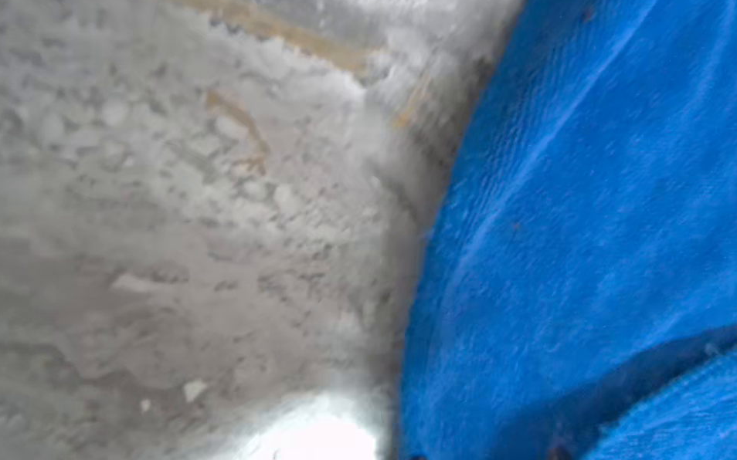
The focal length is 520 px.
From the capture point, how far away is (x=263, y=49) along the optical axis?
9.7 centimetres

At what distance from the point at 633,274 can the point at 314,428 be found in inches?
3.28

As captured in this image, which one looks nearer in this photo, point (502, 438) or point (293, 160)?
point (293, 160)

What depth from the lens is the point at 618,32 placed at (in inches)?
3.91

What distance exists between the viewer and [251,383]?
0.365ft

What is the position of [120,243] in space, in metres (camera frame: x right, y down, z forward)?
(-0.039, 0.001, 0.099)

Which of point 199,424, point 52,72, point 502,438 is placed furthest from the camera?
point 502,438

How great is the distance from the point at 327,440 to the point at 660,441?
96mm

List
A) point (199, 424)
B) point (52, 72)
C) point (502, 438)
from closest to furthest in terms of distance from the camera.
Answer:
point (52, 72)
point (199, 424)
point (502, 438)

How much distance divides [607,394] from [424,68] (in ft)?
0.31

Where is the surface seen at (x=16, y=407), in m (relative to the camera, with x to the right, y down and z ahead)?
(-0.053, 0.025, 0.100)

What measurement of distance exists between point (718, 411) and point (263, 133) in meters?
0.15

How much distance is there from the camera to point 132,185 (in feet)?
0.32

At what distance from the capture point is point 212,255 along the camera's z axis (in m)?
0.10

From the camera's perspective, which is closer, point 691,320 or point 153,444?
point 153,444

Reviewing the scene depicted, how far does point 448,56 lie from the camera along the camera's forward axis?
0.11 meters

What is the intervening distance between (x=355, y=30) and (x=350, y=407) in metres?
0.07

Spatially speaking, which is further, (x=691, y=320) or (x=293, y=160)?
(x=691, y=320)

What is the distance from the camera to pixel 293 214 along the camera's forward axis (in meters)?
0.11

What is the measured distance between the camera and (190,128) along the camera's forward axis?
0.10 meters

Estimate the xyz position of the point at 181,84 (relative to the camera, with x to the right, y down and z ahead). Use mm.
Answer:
(-30, -23, 95)

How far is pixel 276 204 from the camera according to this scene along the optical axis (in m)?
0.10
